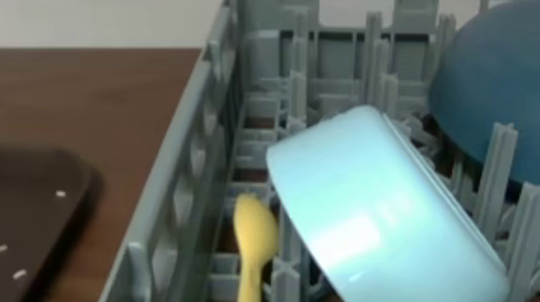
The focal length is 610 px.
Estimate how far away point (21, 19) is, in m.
0.594
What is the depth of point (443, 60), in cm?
38.6
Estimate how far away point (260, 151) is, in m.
0.417
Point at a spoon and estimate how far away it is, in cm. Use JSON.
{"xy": [255, 220], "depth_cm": 32.6}
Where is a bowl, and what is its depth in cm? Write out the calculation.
Location: (408, 260)
Edge pixels: (331, 282), (447, 191)
Size in pixels = √((447 − 331)² + (282 − 191)²) = 147 px
Physical size ≈ 5.3 cm
Distance = focal length × physical size / size in pixels = 610 × 5.3 / 147 = 22.0 cm
